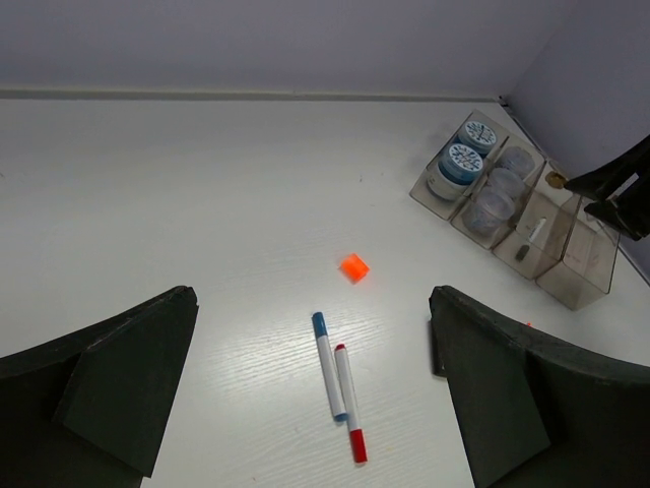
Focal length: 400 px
**I'd like the distance from the camera to the surface at (488, 79). Reply in plain English.**
88.2 centimeters.

**Given 30 centimeters, is the surface at (0, 212) nearer the camera than that? Yes or no?**
No

**how far apart the surface at (488, 79) and the surface at (559, 232)
Reply in plain English.**
About 40.7 centimeters apart.

**So how much further back is the surface at (388, 15) than the surface at (291, 372), then? Reply in plain English.**
24.6 centimeters farther.

**Give me the depth of the surface at (609, 326). Reply in plain English.**
Approximately 60.0 centimeters.

**Who is nearer to the camera, the surface at (42, 117) or the surface at (559, 232)? Reply in plain English.**
That's the surface at (42, 117).

